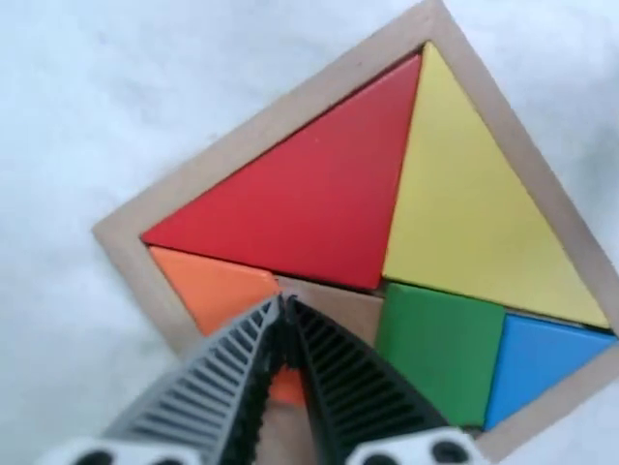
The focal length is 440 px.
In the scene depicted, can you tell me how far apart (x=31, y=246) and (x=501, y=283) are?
13.6 centimetres

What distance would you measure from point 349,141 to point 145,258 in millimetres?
66

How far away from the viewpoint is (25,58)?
126 mm

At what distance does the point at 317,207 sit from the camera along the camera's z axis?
123mm

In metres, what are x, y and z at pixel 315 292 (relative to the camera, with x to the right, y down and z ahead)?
(0.002, 0.017, 0.126)

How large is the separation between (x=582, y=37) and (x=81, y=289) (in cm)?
16.7

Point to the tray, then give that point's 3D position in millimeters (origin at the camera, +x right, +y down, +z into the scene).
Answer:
(256,142), at (-15, -26, 123)

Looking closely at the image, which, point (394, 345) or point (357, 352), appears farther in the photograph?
point (394, 345)

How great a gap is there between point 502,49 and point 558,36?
0.02 m

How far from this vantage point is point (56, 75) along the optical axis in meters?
0.13

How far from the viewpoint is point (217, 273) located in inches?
4.88

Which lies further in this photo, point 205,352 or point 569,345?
point 569,345

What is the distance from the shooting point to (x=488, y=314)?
4.93 inches

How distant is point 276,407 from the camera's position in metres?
0.13

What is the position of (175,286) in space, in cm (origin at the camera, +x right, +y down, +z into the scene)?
(-3.8, 1.5, 12.4)

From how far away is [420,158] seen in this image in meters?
0.12

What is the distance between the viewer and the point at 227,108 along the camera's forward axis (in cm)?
12.9
